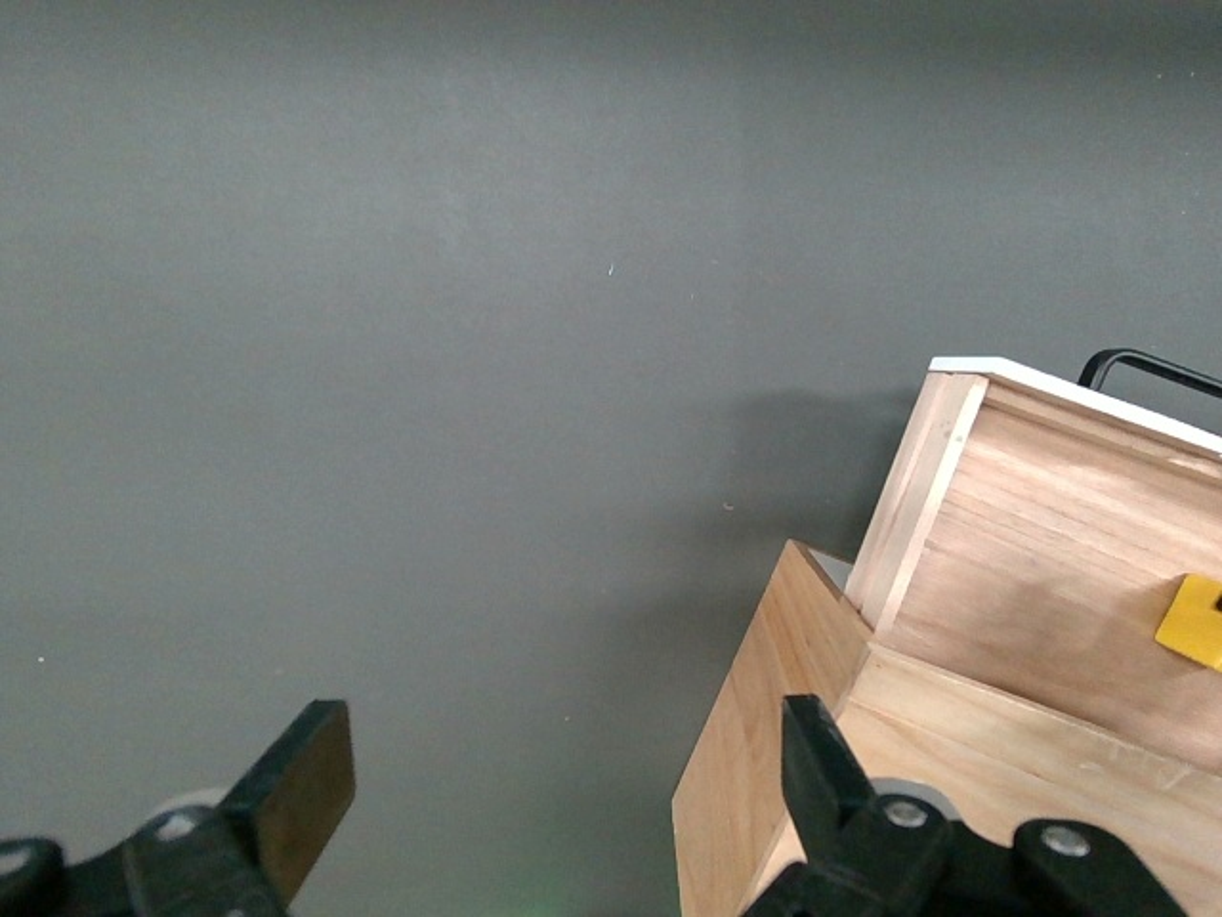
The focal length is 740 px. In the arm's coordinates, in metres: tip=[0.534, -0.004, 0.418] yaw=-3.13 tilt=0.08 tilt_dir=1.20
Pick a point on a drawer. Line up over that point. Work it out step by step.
Drawer: at (1070, 554)
Going straight down, the gripper lands at: (620, 457)
Gap right in the picture: about 0.290 m
Gap up in the picture: about -0.049 m
Picture right, in the arm's axes = (cos(yaw), sin(yaw)) = (cos(-3.13), sin(-3.13)) = (-1.000, -0.012)
Picture up, in the arm's axes = (-sin(yaw), cos(yaw)) = (0.012, -1.000)
Move = gap right * picture right + gap up * picture up = 0.290 * (-1.000, -0.012) + (-0.049) * (0.012, -1.000) = (-0.291, 0.046) m
Target = tip + move = (0.534, -0.004) + (-0.291, 0.046) = (0.243, 0.042) m
Length of the move = sqrt((-0.291)^2 + 0.046^2) = 0.295 m
Lined up before the move (within 0.02 m)? 0.295 >= 0.02, so no
